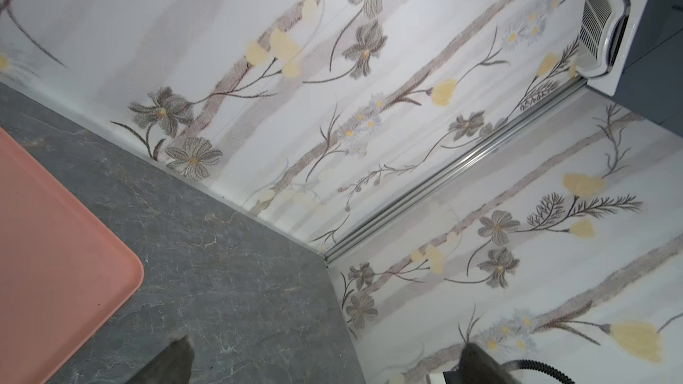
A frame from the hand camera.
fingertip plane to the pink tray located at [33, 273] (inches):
6.1
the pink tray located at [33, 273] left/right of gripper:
left
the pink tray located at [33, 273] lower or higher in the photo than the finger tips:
higher
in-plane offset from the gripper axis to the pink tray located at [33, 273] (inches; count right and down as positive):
[-11.5, 3.8]
